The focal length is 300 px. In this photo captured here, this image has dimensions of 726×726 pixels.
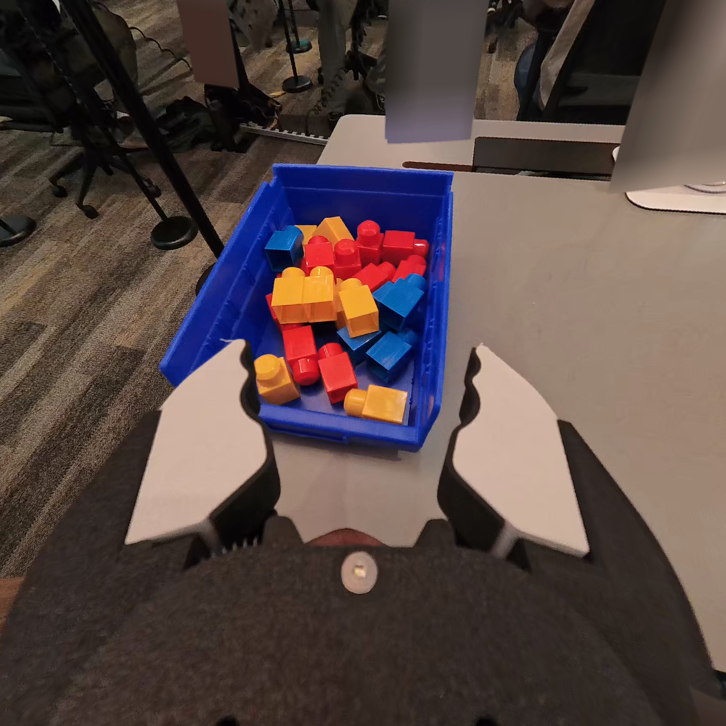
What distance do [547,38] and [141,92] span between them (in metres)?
3.225

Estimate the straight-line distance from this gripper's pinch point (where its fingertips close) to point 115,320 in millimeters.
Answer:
1680

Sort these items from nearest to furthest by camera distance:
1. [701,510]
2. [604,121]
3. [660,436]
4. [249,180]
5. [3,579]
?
1. [701,510]
2. [660,436]
3. [3,579]
4. [604,121]
5. [249,180]

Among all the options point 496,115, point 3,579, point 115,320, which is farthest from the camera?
point 496,115

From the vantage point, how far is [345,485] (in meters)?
0.282

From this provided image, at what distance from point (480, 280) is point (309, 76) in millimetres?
3212

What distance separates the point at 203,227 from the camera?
107.6 cm

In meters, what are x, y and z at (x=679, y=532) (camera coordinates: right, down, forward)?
(0.260, 0.140, 0.251)

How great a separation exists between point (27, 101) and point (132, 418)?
1557mm

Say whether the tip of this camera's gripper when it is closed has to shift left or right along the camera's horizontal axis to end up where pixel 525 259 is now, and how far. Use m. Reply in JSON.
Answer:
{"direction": "right", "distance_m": 0.218}

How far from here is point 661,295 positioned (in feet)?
1.199

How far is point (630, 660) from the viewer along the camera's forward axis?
44 millimetres

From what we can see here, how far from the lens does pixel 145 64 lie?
2.912 m

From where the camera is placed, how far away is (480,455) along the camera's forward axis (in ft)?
0.244

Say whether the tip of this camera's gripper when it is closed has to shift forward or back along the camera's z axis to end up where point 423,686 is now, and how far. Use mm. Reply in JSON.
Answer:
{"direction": "back", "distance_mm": 105}

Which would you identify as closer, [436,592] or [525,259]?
[436,592]

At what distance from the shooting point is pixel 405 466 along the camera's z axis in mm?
288

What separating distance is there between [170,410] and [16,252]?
2.480 metres

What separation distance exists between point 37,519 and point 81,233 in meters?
1.503

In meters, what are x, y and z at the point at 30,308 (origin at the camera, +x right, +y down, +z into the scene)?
(-1.577, -0.259, 1.446)

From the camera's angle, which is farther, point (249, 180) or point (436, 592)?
point (249, 180)

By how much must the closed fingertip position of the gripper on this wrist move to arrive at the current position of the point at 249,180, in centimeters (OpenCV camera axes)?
(-68.7, -109.6, 170.7)

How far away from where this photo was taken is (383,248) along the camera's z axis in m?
0.385

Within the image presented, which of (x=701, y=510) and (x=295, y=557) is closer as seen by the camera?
(x=295, y=557)

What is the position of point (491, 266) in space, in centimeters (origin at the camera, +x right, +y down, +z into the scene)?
(17.0, -12.8, 40.3)

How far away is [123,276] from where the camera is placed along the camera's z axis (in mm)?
1514

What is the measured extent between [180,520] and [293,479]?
0.799 feet
